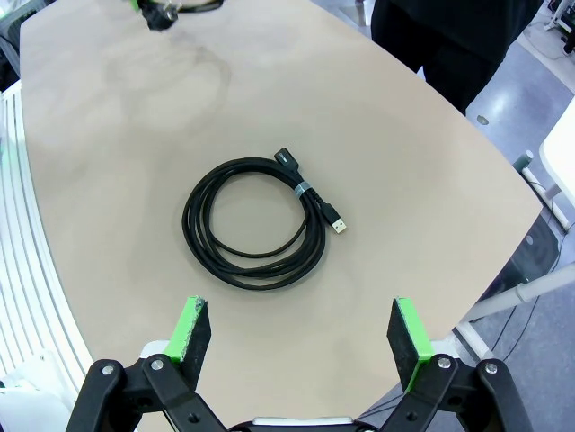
Give me the depth of the spot at (532, 76). [mm] Return JSON. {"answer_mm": 1898}
So how much further back is the spot at (511, 121) than the spot at (316, 210), then? [mm] Return JSON. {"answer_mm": 1292}
Give the depth of the spot at (280, 94) relative to the camera. [mm] Return JSON. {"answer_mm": 439}
